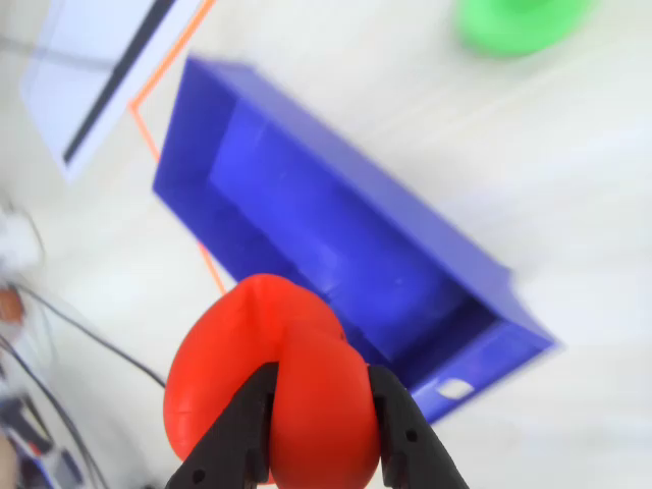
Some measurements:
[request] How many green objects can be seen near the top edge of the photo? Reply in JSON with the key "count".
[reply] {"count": 1}
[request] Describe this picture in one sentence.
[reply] A gripper with dark fingers holds a smooth red object near an open blue box on a pale surface, with a green object at the top and cables at the left.
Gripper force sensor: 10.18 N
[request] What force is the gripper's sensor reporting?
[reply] The gripper's sensor reports 10.18 N.
[request] Report the depth value at the box at (336,223). Report lengths in metres.
[reply] 0.238 metres.
[request] Between pixel (110,165) and pixel (512,79), what's closest to the camera?
[reply] Pixel (512,79).
[request] What depth would a depth sensor at the camera report for pixel (613,290) (metres)?
[reply] 0.168 metres.
[request] please estimate depth for pixel (431,146)
Report lengths in metres.
[reply] 0.204 metres.
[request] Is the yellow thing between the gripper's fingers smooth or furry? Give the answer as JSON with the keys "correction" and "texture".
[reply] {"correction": "The thing between the fingers is red, not yellow.", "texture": "smooth"}
